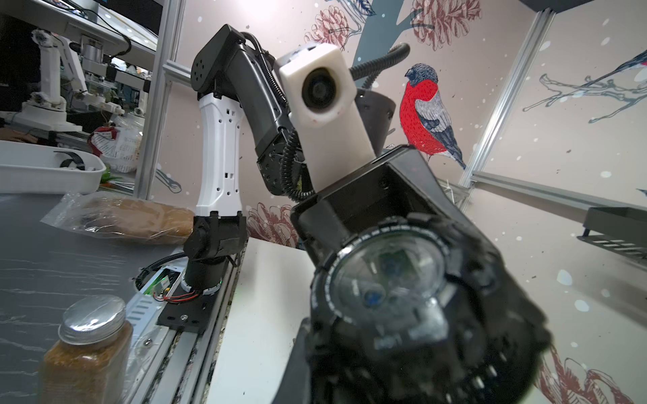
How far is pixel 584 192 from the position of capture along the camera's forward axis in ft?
1.85

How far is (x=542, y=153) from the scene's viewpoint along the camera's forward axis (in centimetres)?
67.4

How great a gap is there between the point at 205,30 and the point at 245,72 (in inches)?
16.10

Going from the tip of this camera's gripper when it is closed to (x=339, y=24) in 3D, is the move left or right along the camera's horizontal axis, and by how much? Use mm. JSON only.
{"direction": "right", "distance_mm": 52}

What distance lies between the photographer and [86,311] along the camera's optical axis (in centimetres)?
20.3

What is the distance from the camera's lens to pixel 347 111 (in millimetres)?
132

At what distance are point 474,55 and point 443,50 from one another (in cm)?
11.9

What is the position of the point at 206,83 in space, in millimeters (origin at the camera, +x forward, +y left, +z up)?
(380, 193, 181)

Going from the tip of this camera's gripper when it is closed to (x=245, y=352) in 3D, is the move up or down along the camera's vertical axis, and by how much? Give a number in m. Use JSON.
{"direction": "down", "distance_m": 0.175}

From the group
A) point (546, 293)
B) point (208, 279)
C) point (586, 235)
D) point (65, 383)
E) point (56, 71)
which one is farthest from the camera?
point (56, 71)

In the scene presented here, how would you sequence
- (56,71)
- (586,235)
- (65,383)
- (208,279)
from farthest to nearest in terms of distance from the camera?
(56,71) > (586,235) > (208,279) > (65,383)

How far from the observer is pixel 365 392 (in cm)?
5.6

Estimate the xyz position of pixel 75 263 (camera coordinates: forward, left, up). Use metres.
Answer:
(0.392, 0.428, -0.103)

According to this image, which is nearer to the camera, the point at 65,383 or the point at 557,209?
the point at 65,383

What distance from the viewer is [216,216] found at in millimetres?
372

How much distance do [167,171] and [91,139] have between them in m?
0.35

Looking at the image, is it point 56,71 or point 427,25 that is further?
point 56,71

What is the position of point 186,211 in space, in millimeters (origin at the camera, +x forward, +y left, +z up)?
(595, 355, -29)

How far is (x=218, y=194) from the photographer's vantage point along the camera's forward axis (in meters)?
0.38

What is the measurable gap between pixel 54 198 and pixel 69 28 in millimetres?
439

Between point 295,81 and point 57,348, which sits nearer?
point 295,81

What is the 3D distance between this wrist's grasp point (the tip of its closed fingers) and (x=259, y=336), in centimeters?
36.0

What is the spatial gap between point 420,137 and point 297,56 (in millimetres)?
772

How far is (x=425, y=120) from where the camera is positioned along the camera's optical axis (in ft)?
2.57

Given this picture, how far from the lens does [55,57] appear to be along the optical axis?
80.1 cm

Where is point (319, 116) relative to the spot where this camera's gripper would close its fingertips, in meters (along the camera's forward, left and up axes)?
(0.035, 0.002, 0.095)

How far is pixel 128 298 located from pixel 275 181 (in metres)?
0.32
